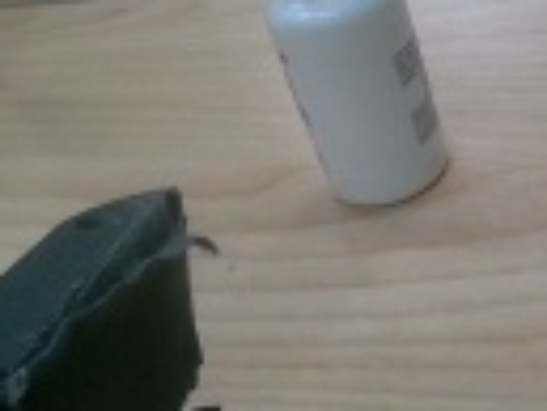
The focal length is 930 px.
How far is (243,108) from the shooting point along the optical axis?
0.285 meters

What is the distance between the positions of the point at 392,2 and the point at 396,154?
3.5 cm

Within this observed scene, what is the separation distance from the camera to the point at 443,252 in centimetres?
19.8

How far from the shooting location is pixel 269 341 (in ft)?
0.647

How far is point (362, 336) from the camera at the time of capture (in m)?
0.187

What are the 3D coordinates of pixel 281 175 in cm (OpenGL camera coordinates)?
(0.3, 0.8, -24.7)

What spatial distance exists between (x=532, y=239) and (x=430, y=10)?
0.126 m

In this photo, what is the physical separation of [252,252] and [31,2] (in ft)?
0.801

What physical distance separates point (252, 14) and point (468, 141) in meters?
0.137

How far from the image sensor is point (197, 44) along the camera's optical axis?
13.21 inches

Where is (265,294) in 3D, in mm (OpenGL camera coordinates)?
(-1, -20, -210)

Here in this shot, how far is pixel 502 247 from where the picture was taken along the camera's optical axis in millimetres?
191

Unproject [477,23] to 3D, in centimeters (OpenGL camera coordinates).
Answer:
(6.2, 5.6, -27.6)

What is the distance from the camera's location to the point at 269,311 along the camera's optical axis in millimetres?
205

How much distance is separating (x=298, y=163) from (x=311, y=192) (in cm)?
1.6

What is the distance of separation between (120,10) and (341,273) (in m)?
0.216

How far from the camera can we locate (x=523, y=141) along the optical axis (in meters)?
0.219

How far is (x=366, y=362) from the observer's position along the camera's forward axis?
0.593 feet
